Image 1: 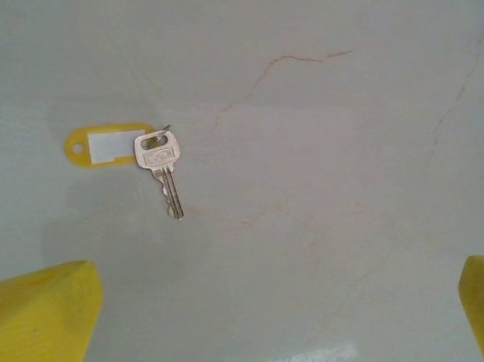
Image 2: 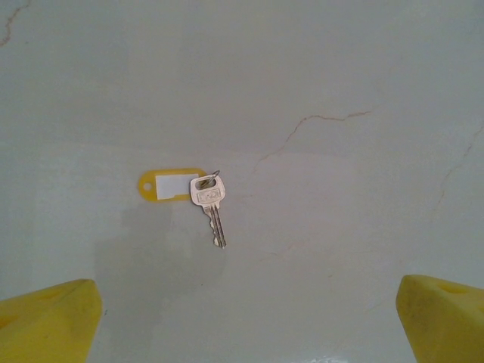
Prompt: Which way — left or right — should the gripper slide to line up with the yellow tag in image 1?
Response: Left

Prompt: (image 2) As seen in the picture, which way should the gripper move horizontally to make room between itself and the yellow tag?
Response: Right

